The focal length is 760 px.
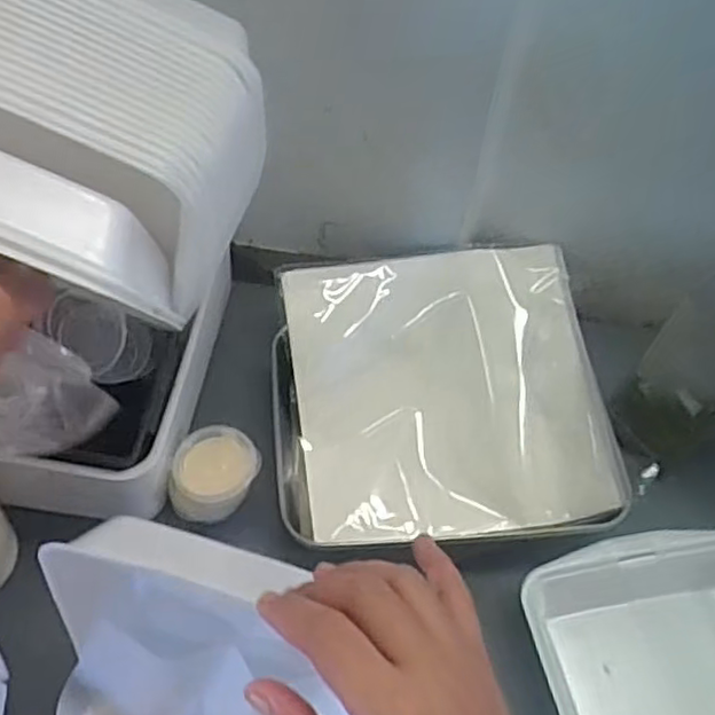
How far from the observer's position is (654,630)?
21.78 inches

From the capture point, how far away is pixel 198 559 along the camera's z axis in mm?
370

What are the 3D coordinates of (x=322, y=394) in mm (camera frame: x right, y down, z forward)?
(-28, 30, 606)

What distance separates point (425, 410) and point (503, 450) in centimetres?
6.7

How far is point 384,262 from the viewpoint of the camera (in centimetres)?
63.4

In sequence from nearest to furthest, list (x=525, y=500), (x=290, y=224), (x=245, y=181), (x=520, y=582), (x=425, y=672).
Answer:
(x=425, y=672) < (x=245, y=181) < (x=520, y=582) < (x=525, y=500) < (x=290, y=224)

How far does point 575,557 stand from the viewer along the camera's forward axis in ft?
1.823

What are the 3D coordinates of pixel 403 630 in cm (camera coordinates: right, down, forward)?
(1.8, 10.9, 30.4)

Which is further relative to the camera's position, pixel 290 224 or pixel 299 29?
pixel 290 224

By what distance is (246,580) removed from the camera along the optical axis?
35.8cm

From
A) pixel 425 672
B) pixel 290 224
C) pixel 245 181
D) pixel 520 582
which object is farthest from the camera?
pixel 290 224

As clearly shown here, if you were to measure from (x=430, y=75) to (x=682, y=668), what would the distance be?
0.455 meters

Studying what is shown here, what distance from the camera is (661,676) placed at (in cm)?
54.3

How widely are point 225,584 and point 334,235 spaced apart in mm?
365

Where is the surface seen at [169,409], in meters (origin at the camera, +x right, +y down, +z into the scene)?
(-0.129, 0.036, 0.516)

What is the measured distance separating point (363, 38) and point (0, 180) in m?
0.292

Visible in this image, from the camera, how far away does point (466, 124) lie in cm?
54.5

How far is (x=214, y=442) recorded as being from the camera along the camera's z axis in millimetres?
547

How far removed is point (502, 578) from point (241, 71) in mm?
364

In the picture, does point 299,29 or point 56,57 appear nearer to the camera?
point 56,57

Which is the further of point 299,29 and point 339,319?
point 339,319

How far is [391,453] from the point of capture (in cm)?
58.8

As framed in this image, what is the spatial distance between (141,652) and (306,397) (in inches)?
8.85
